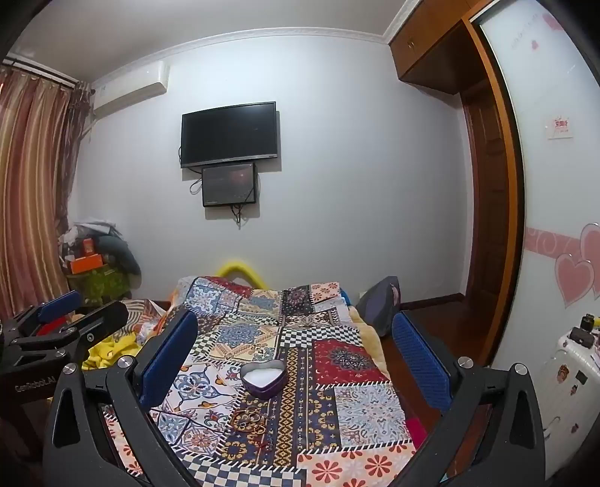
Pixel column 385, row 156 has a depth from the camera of 1.60 metres.
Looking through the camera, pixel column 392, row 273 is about 1.78 metres away.
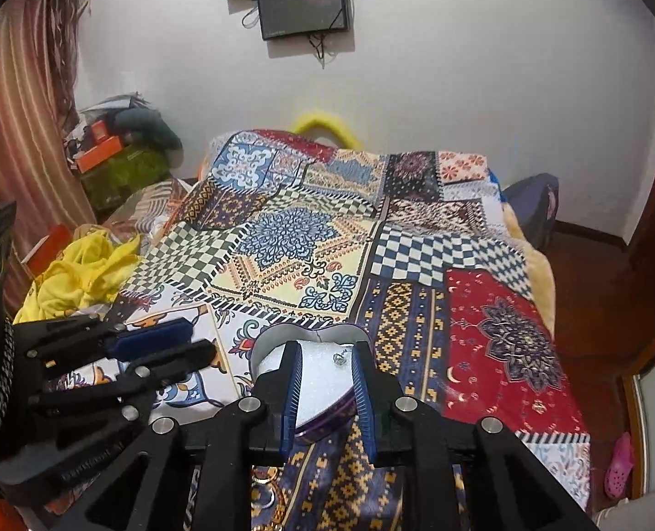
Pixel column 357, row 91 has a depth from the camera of 1.15 metres.
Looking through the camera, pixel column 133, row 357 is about 0.13 metres away.
